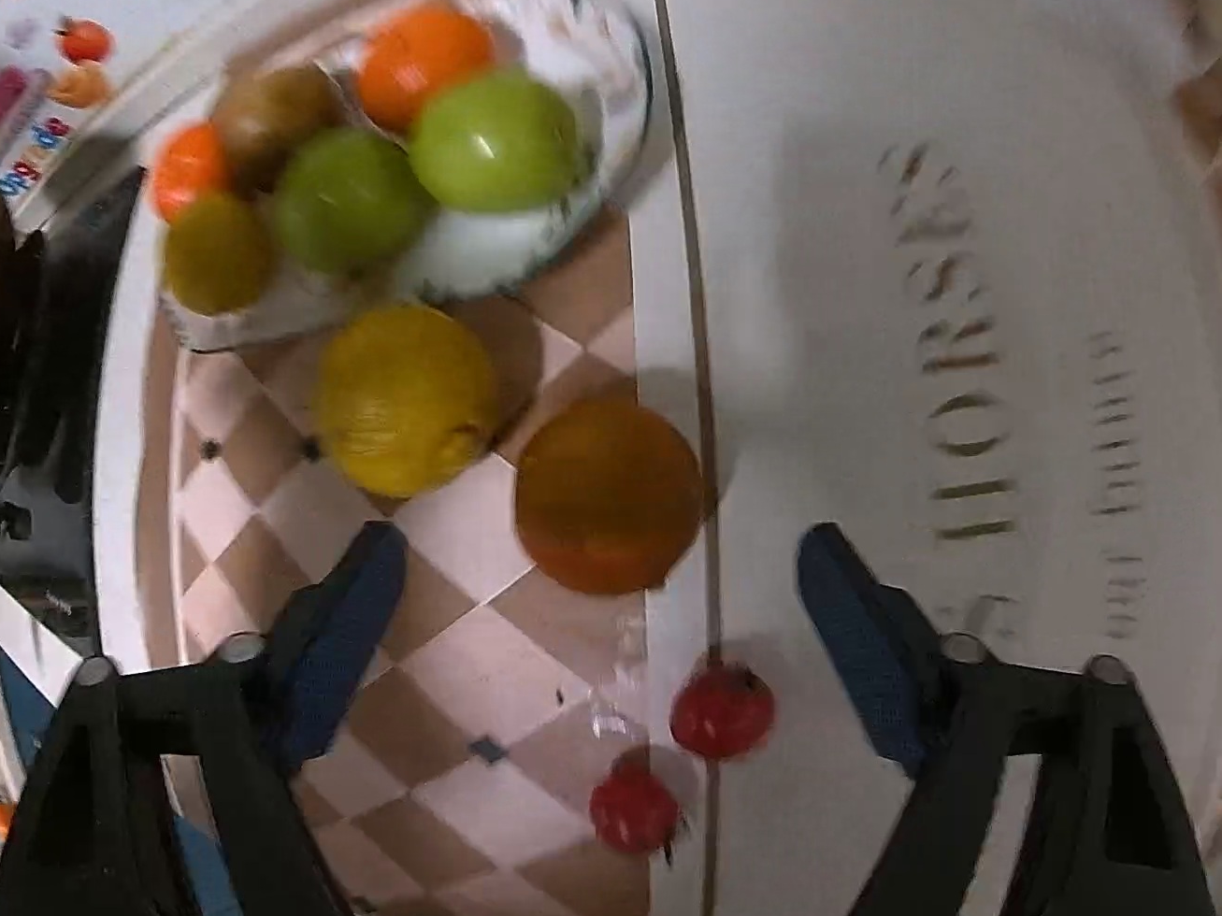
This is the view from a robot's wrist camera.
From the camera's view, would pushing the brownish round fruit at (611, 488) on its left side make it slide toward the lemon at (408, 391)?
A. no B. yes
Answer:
A
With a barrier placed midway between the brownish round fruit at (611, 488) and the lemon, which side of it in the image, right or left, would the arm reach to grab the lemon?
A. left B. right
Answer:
A
